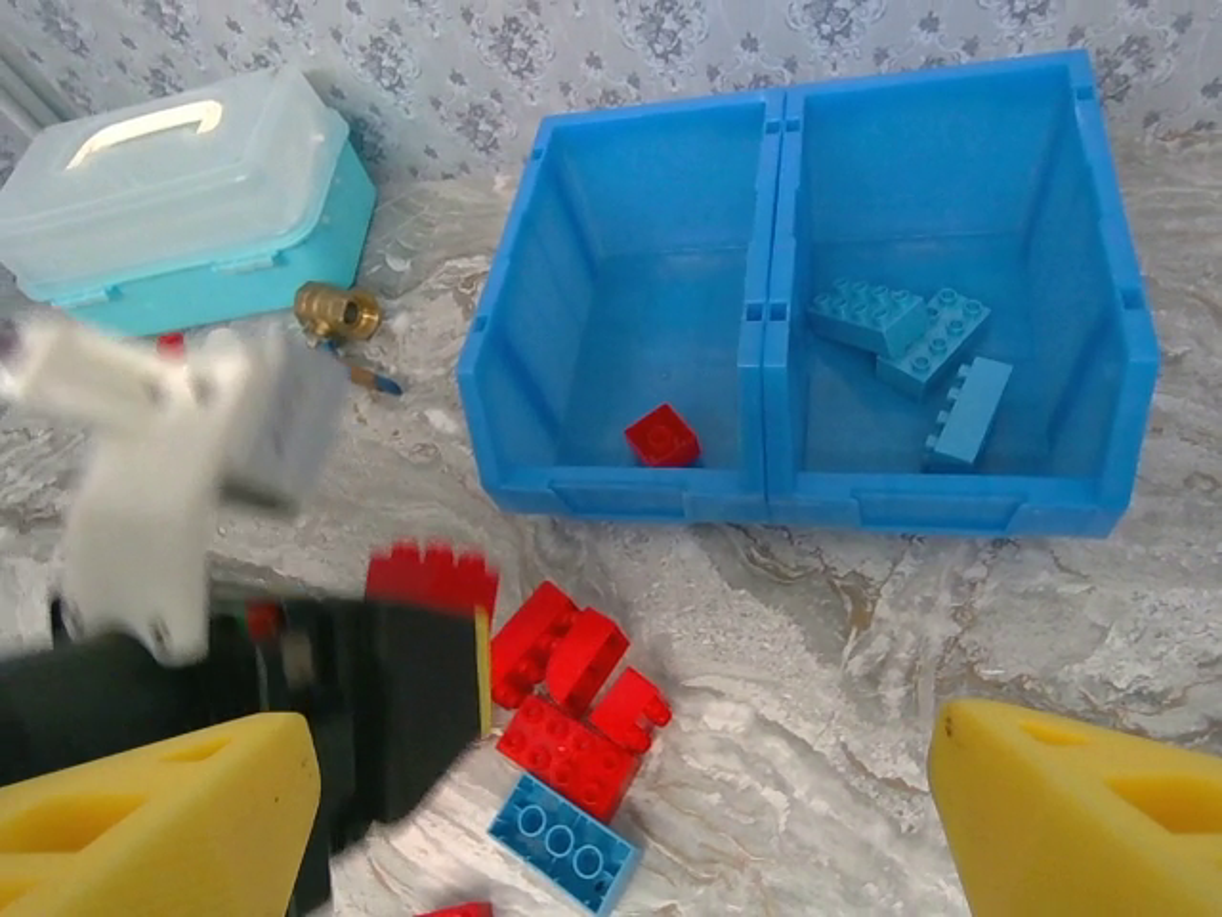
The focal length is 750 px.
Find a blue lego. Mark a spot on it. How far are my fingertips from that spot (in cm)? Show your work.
Where the fingertips would meet: pixel (622, 741), depth ~ 9.3 cm
Blue lego: pixel (875, 319), depth ~ 40.7 cm
Ahead = object depth - fingertip depth = 40.7 - 9.3 = 31.4 cm
Right of the fingertips ~ 14.2 cm
Down from the fingertips ~ -11.2 cm
Total distance = sqrt(ahead**2 + right**2 + down**2) = sqrt(31.4**2 + 14.2**2 + (-11.2)**2) = 36.2 cm
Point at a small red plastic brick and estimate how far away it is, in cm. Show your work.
Pixel: (663, 440)
Edge pixels: (639, 460), (688, 427)
Span in pixels = sqrt((688 - 639)**2 + (460 - 427)**2) = 59 px
Physical span ~ 3.6 cm
Depth = focal length * physical span / span in pixels = 750 * 3.6 / 59 = 45.8 cm
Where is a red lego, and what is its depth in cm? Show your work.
Pixel: (579, 763)
Edge pixels: (513, 721), (623, 792)
Span in pixels = sqrt((623 - 513)**2 + (792 - 721)**2) = 131 px
Physical span ~ 6.5 cm
Depth = focal length * physical span / span in pixels = 750 * 6.5 / 131 = 37.2 cm
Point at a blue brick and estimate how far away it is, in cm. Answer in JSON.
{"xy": [541, 826], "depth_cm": 33.7}
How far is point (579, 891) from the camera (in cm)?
32.6
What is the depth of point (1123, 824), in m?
0.061
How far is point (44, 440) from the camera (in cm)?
61.1
